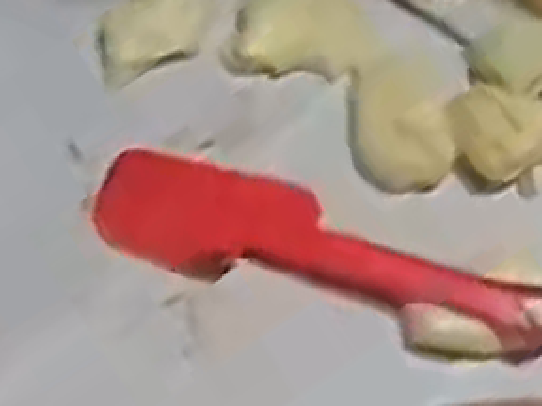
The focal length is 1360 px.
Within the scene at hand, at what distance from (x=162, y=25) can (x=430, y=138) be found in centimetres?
12.8

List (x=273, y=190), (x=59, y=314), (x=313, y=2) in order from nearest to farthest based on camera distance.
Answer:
(x=273, y=190)
(x=313, y=2)
(x=59, y=314)

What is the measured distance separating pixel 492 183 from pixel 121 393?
397 millimetres

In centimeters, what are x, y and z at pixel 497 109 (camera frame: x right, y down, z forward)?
(9.4, -3.8, 57.6)

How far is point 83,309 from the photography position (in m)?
0.898

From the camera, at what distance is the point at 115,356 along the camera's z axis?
902 mm

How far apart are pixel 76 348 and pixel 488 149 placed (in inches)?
16.06

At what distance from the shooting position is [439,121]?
58.2cm

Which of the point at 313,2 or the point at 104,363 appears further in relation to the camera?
the point at 104,363

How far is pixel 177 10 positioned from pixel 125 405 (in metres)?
0.366

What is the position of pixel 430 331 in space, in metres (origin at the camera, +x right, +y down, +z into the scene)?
(0.064, 0.052, 0.553)

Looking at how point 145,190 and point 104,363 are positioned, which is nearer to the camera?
point 145,190

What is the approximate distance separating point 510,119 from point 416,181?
4.6 cm

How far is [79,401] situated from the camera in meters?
0.888

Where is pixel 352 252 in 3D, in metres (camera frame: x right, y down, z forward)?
(0.033, 0.021, 0.558)

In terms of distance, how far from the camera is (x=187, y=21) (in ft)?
1.986

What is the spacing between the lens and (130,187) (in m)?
0.582

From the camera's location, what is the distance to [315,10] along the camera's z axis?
631 millimetres

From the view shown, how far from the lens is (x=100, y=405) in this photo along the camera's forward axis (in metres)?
0.892

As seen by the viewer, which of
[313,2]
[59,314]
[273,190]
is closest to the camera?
[273,190]

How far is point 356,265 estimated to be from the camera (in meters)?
0.555

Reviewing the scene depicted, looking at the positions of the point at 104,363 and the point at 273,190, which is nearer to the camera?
the point at 273,190

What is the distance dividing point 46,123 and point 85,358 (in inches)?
6.35
